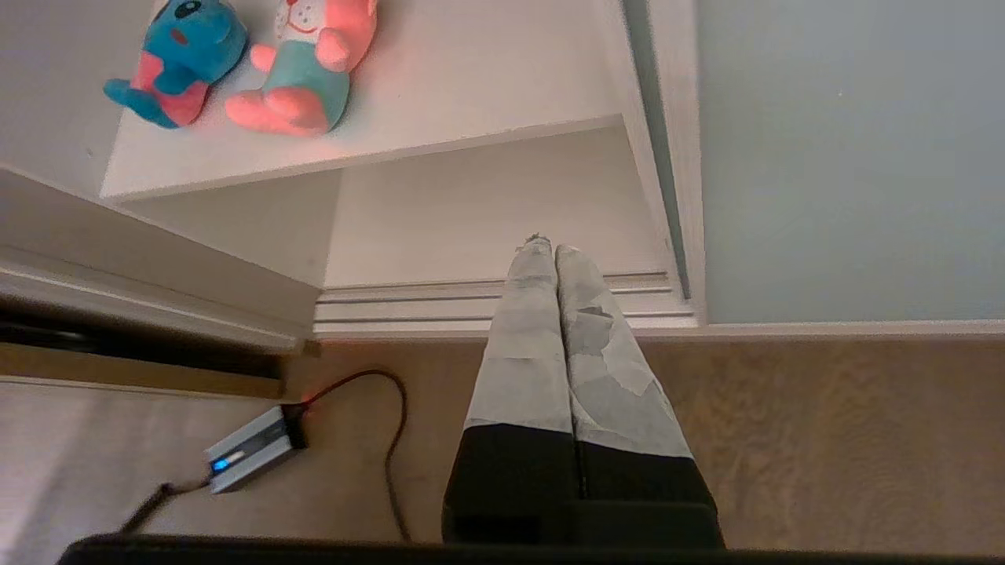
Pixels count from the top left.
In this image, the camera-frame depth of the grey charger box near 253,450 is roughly 1089 millimeters.
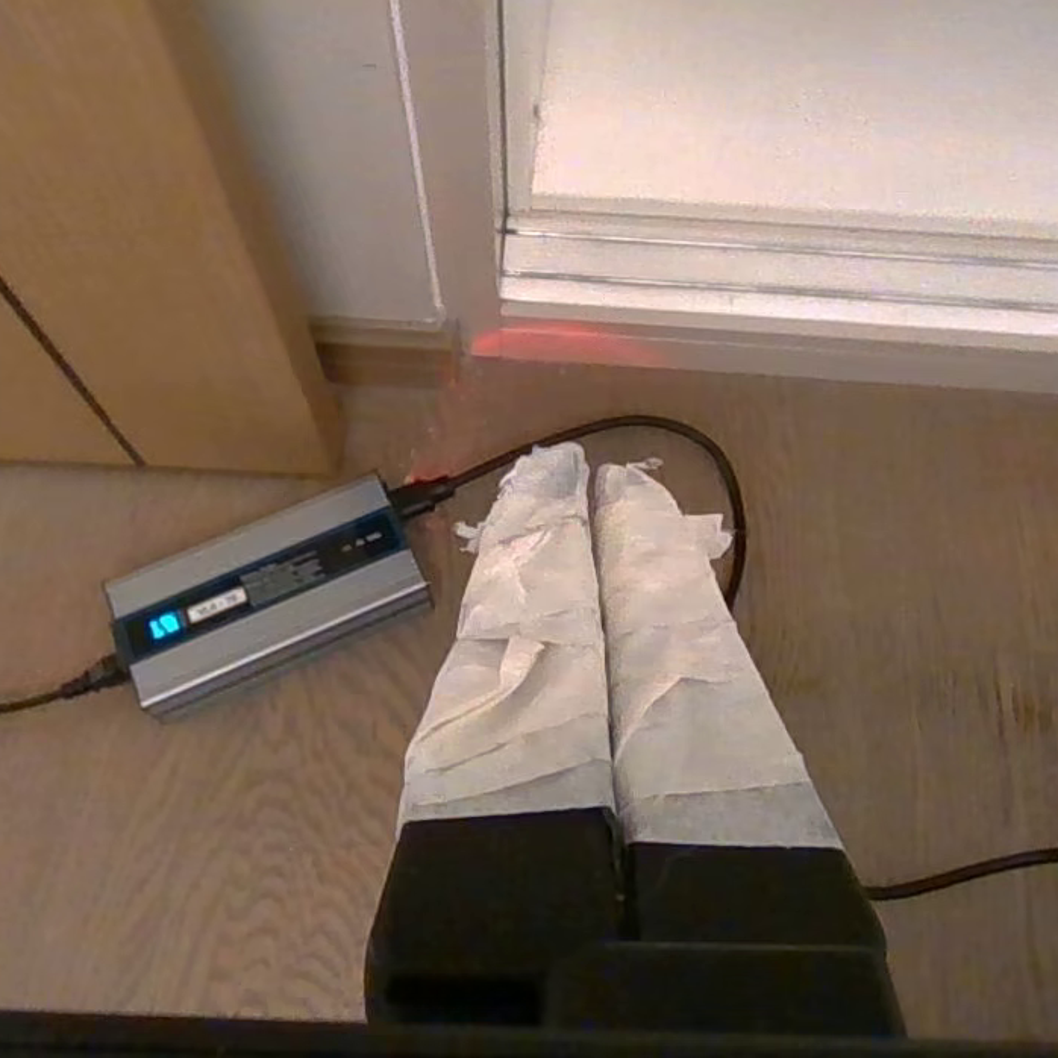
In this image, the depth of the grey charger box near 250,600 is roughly 738 millimeters.
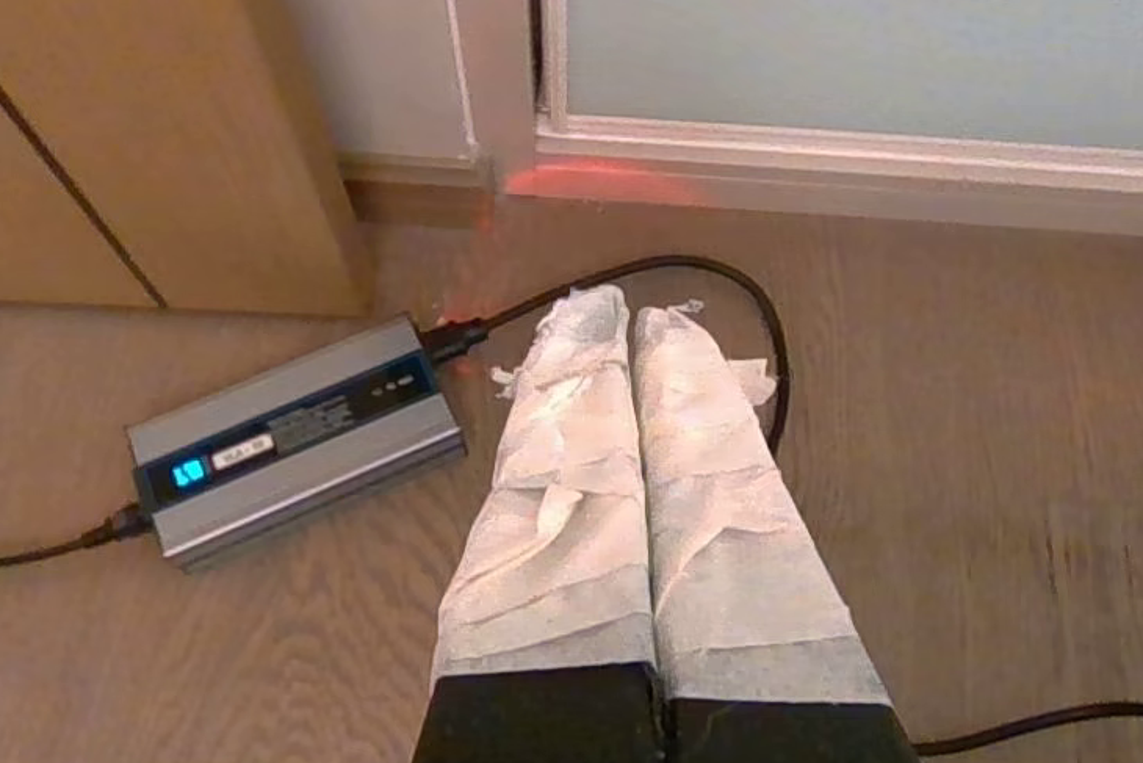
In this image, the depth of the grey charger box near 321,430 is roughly 742 millimeters.
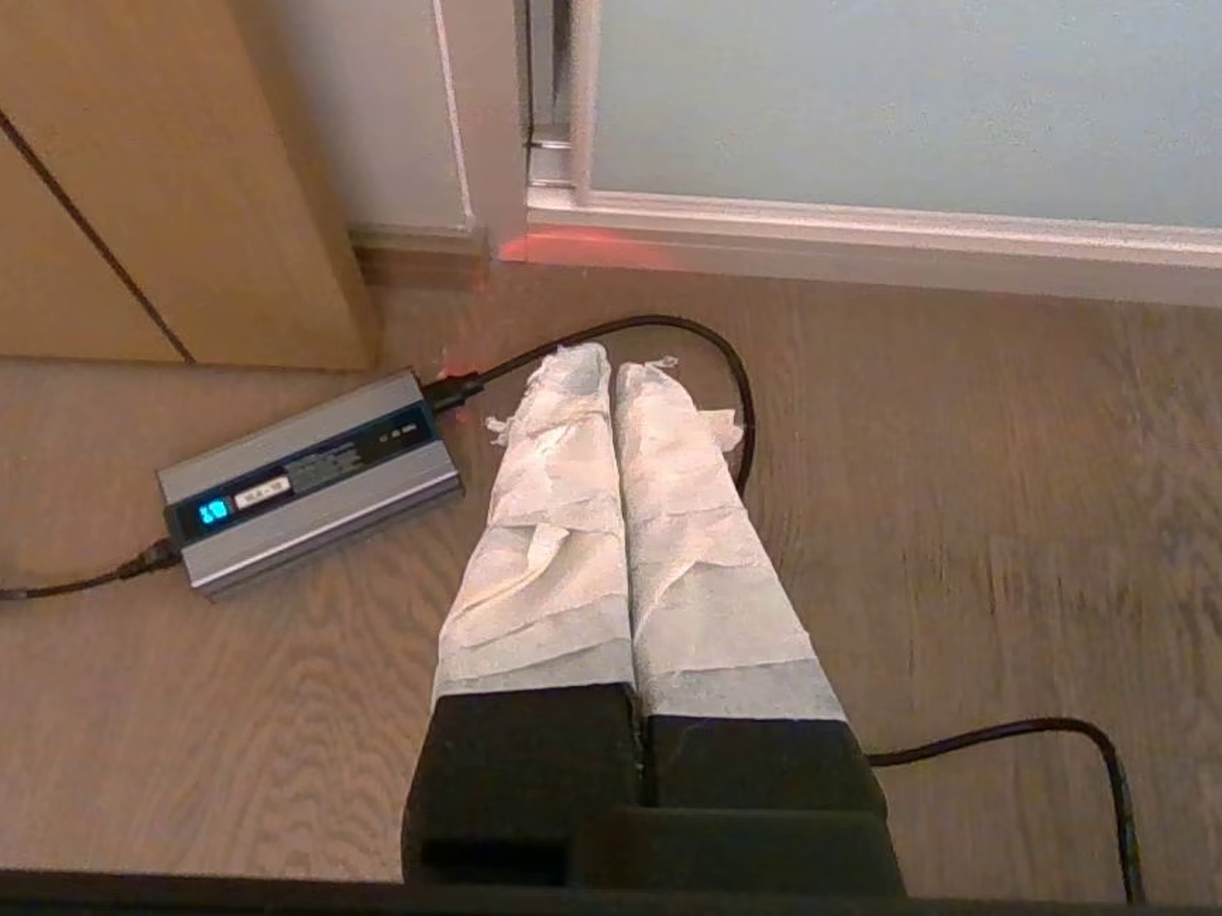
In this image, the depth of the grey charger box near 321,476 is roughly 741 millimeters.
